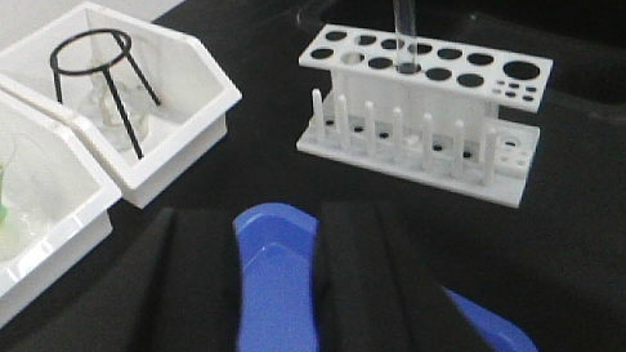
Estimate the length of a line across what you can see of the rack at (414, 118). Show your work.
Actual size ≈ 13.7 cm
Endpoints: (404, 177), (430, 39)
Apparent size = sqrt((430 - 404)^2 + (177 - 39)^2) = 140 px
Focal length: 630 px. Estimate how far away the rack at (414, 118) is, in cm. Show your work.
Distance = focal length * actual size / apparent size = 630 * 13.7 / 140 = 61.6 cm
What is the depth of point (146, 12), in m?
0.92
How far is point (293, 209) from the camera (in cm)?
56.4
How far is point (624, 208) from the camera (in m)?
0.56
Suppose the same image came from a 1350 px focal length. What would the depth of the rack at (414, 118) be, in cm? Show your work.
Distance = focal length * actual size / apparent size = 1350 * 13.7 / 140 = 132.1 cm
